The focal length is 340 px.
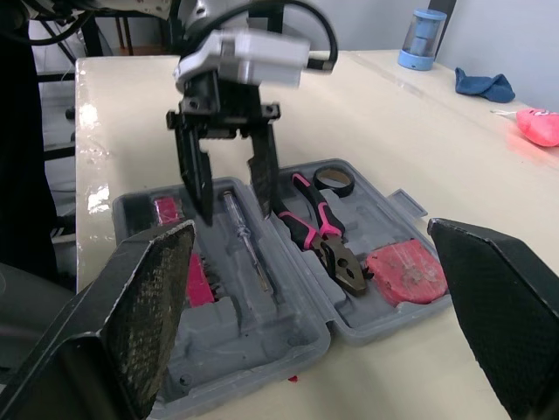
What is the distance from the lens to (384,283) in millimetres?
263

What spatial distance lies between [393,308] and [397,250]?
0.054 metres

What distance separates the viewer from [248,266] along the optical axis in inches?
10.72

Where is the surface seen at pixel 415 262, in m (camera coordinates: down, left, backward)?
(0.044, -0.110, -0.281)

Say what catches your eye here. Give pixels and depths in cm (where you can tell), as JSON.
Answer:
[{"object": "black tape roll", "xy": [333, 179], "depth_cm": 36.3}, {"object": "clear-handled steel screwdriver", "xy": [244, 232]}, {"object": "flat red tape measure", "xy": [406, 276], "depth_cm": 26.9}]

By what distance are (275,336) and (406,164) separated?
0.995 ft

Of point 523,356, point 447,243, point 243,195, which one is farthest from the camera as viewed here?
point 243,195

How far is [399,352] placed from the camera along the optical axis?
0.235 m

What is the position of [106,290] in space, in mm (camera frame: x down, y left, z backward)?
(14, 31, -61)

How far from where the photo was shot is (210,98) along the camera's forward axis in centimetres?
22.3

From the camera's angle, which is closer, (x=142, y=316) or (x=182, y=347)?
(x=142, y=316)

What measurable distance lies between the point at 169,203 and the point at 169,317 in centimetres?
24.8

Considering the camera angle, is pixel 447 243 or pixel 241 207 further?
pixel 241 207

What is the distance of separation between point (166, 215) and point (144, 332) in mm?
244

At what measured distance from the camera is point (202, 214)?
260 millimetres

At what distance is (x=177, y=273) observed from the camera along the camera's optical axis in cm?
8.6

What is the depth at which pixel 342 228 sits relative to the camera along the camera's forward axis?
303mm

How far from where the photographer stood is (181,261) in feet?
0.292
